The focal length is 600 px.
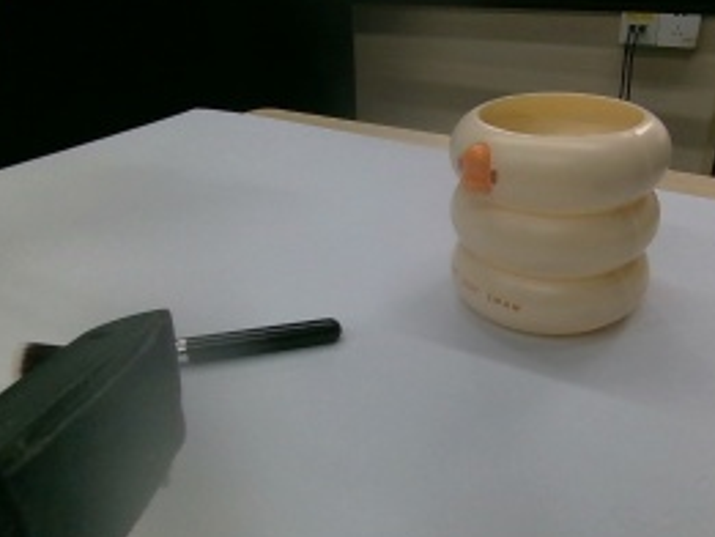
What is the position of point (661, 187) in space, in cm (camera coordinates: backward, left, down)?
(-47.7, -25.5, -6.8)

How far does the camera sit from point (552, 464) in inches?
8.52

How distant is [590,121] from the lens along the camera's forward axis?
0.298 m

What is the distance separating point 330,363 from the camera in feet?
0.937

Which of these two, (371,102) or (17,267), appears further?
(371,102)

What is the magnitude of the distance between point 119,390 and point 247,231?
357 mm

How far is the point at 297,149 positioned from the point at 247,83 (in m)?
0.704

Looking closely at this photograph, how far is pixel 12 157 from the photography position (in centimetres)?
87.0

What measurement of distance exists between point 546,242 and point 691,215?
0.201 metres

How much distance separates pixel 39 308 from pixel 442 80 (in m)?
1.542

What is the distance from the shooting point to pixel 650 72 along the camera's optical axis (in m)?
1.376

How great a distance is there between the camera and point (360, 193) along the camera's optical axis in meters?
0.469

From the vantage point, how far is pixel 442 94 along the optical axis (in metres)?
1.741

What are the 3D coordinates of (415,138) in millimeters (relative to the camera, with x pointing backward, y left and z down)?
(-649, -64, -141)

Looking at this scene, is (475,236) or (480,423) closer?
(480,423)

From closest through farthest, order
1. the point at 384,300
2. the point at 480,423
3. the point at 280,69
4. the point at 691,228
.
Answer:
1. the point at 480,423
2. the point at 384,300
3. the point at 691,228
4. the point at 280,69

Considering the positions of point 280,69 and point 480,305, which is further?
point 280,69

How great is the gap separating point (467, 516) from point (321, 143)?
0.445 m

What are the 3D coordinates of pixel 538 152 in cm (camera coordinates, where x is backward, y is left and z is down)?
(-24.3, -7.6, -4.9)

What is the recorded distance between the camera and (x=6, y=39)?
0.832 meters

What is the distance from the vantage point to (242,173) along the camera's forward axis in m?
0.527

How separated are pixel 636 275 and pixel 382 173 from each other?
10.50 inches

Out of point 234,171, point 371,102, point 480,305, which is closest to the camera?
point 480,305
